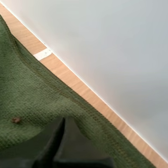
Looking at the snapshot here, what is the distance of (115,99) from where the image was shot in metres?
0.140

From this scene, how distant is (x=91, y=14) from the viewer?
10.9 cm

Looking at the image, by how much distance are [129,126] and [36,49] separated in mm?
143

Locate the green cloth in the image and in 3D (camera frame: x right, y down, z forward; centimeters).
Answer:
(0, 80), at (-8.2, -0.3, 13.1)

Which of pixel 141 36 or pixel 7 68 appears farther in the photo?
pixel 7 68

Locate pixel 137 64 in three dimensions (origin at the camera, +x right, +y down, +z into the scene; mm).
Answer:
(41, -14, 103)

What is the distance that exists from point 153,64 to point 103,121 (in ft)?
0.220

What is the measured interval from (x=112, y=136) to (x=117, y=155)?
0.016 metres

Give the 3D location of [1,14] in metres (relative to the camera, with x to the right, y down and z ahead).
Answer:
(-0.124, -0.105, 0.201)

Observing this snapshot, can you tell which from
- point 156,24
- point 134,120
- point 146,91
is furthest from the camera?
point 134,120

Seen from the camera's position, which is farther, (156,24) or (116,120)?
(116,120)

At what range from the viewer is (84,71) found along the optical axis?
15.5cm

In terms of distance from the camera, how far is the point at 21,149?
0.192 feet

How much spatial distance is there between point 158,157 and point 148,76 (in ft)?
0.260

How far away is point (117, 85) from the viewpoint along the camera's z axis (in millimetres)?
130

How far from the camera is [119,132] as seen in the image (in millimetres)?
127

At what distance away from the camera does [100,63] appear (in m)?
0.131

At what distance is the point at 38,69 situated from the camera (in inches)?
5.80
